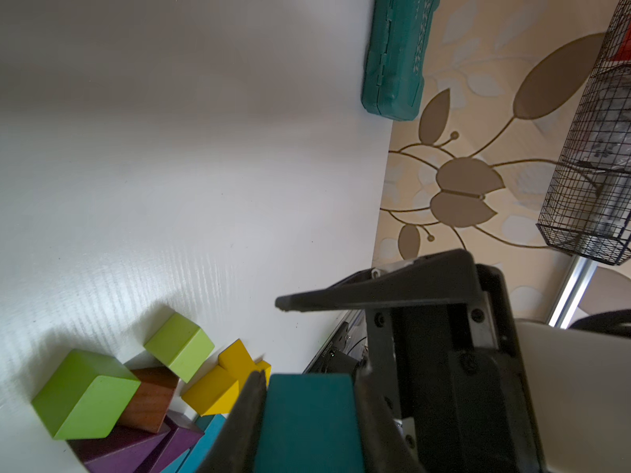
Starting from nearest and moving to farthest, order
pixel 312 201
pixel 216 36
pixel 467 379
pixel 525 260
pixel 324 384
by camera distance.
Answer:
pixel 324 384 < pixel 467 379 < pixel 216 36 < pixel 312 201 < pixel 525 260

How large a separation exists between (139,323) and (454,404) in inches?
7.52

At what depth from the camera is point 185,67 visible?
0.540ft

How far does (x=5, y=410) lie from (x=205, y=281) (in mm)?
120

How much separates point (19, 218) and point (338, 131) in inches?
12.78

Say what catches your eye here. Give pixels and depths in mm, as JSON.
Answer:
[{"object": "teal block", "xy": [309, 422], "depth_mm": 76}]

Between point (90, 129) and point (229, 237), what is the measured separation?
4.71 inches

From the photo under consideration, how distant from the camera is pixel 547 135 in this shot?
1.697 ft

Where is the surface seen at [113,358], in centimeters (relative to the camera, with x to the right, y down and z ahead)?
(-12.9, 7.3, 16.6)

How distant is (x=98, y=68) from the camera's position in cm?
12.8

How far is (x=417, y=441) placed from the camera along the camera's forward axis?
0.413 ft

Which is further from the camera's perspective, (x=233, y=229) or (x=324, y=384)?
(x=233, y=229)

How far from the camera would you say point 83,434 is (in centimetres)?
13.6

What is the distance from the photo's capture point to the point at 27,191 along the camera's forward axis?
0.117 m

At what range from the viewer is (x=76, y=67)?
12.1cm

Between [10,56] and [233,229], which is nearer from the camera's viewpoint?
[10,56]

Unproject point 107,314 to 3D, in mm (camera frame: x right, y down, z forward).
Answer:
(-128, 45, 159)

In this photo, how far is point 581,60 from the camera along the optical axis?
1.533 ft
